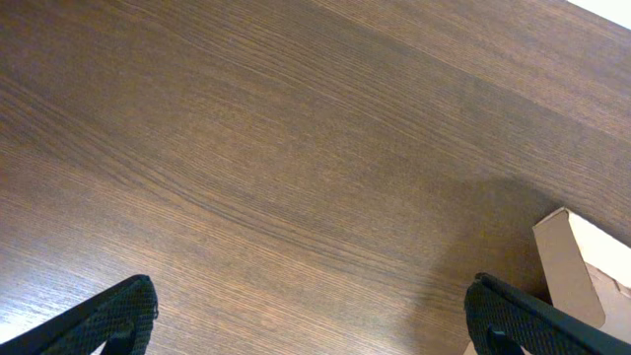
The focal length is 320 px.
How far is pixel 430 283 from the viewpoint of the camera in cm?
35.6

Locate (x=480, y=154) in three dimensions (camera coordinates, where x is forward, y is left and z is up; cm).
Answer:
(37.8, -19.4, 2.9)

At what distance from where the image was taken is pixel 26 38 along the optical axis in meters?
0.338

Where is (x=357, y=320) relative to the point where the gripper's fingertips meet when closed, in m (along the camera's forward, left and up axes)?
(0.249, -0.044, -0.120)

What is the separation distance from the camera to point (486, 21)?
39.6 centimetres

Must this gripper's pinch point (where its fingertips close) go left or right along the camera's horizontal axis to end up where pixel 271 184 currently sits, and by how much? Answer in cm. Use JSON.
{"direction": "left", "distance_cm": 4.9}

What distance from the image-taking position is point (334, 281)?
1.134 feet

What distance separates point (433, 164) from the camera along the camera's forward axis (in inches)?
14.58

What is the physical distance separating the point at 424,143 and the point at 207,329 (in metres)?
0.311

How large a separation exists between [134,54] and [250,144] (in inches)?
6.35

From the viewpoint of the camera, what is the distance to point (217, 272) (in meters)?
0.334

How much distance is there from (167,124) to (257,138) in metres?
0.098

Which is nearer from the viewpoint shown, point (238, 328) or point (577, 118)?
point (238, 328)

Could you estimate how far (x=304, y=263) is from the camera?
344 mm

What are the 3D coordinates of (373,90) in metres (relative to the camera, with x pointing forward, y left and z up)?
(0.372, -0.065, 0.102)

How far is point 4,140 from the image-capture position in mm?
326

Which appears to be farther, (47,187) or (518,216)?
(518,216)

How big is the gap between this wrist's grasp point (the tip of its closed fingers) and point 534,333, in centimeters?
5.5

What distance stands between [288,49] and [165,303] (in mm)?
304

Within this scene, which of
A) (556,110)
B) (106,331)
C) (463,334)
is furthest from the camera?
(556,110)

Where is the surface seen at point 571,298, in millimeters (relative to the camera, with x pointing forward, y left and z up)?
(282, -226, -107)

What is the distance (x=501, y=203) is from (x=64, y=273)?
479 millimetres

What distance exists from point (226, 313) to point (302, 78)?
26.7cm

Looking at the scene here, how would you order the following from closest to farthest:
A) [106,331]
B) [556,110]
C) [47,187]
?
[106,331] < [47,187] < [556,110]

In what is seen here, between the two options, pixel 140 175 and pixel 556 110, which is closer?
pixel 140 175

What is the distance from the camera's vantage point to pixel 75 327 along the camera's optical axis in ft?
0.211

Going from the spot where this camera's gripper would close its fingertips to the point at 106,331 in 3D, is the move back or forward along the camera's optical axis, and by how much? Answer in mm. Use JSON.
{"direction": "back", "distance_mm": 22}
